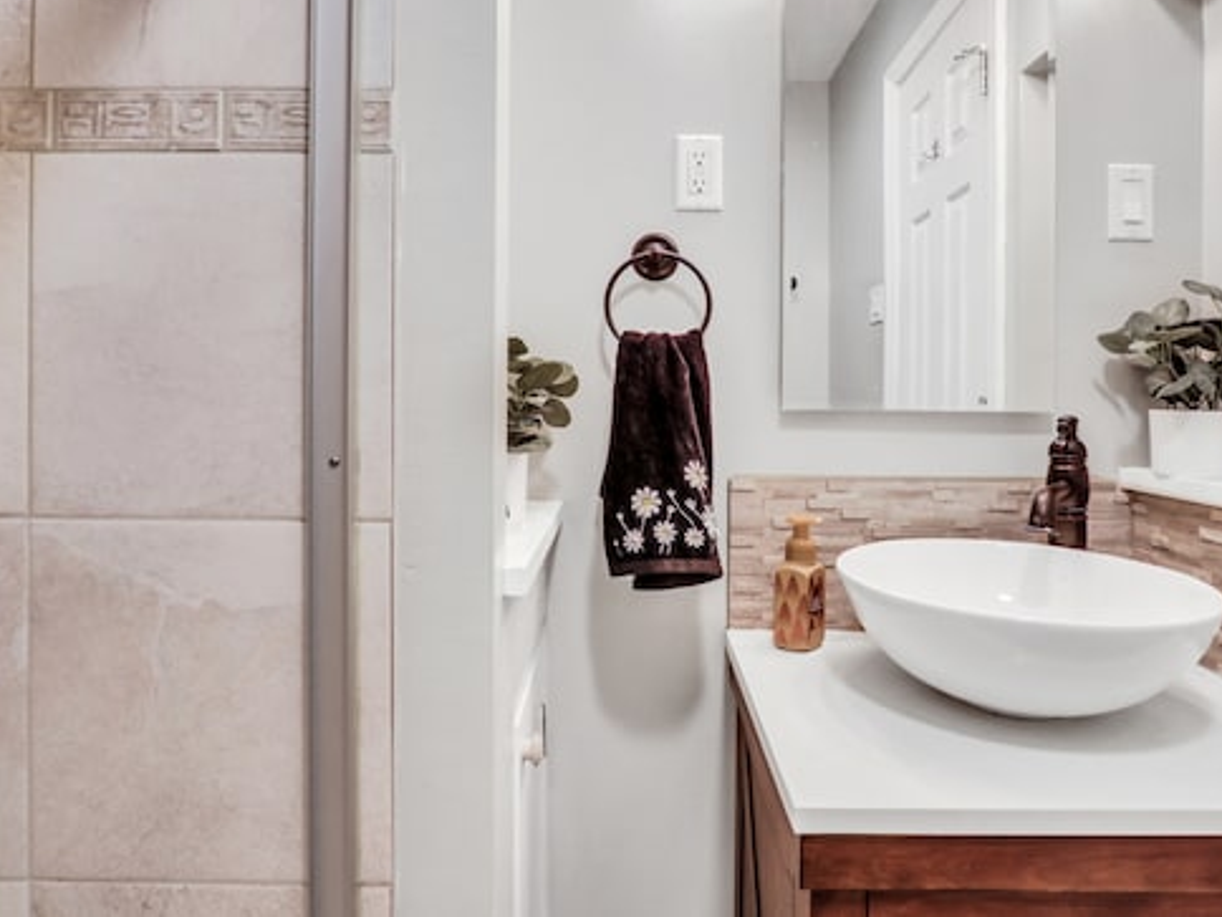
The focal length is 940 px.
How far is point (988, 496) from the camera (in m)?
1.459
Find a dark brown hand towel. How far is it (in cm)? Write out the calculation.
Position in the image: (660, 466)
Endpoints: (660, 334), (660, 587)
Size in the image = 587 - 334 = 253 px
Real size ≈ 35.8 cm
Depth = focal length * real size / size in the image = 940 * 35.8 / 253 = 133.0 cm
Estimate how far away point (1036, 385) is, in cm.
146.4
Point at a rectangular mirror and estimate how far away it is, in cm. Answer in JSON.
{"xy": [917, 190], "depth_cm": 147.3}
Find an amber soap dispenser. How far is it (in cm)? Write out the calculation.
Position in the image: (799, 592)
Endpoints: (796, 650), (801, 516)
Size in the image = sqrt((801 - 796)^2 + (650 - 516)^2) = 134 px
Real size ≈ 19.3 cm
Depth = focal length * real size / size in the image = 940 * 19.3 / 134 = 135.4 cm
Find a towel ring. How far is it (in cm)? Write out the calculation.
Position in the image: (655, 269)
Endpoints: (604, 286), (698, 266)
Size in the image = sqrt((698 - 604)^2 + (286 - 266)^2) = 96 px
Real size ≈ 14.8 cm
Depth = focal length * real size / size in the image = 940 * 14.8 / 96 = 144.9 cm
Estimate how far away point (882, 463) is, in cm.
147.4
